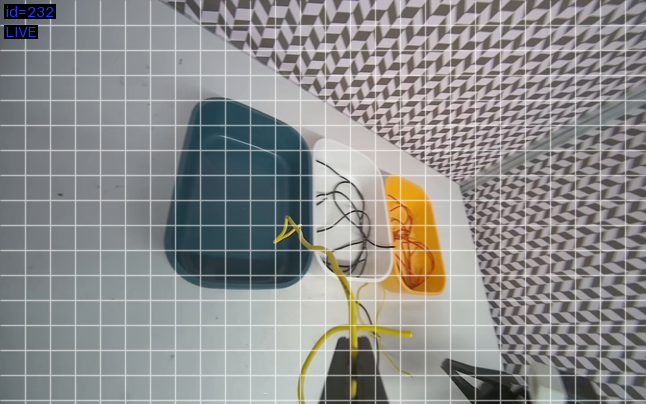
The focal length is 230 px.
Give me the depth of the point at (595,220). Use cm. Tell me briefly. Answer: Estimated at 60.6cm.
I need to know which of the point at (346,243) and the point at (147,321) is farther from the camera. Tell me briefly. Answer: That's the point at (346,243).
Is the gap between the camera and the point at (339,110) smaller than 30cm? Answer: no
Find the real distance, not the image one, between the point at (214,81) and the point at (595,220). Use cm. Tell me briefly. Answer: They're about 96.7cm apart.
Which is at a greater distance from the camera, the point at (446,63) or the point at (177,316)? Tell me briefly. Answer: My answer is the point at (446,63).
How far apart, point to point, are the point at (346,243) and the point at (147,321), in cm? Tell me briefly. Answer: My estimate is 31.3cm.
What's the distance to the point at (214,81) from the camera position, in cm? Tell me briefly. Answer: Roughly 42.3cm.
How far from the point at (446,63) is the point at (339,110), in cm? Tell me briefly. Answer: approx 26.9cm
